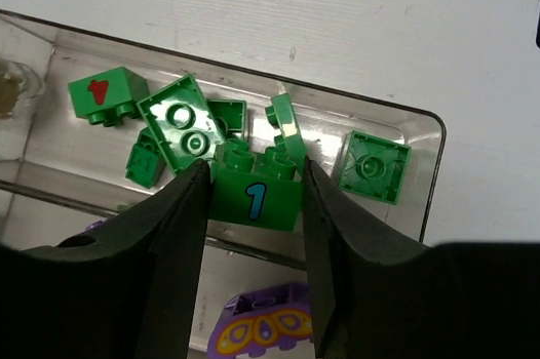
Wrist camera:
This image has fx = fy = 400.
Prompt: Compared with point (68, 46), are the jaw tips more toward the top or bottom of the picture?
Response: bottom

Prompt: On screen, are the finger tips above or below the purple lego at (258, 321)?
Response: above

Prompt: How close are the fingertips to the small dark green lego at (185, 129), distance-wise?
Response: 2.7in

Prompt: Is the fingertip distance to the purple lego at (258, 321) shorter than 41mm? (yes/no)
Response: no

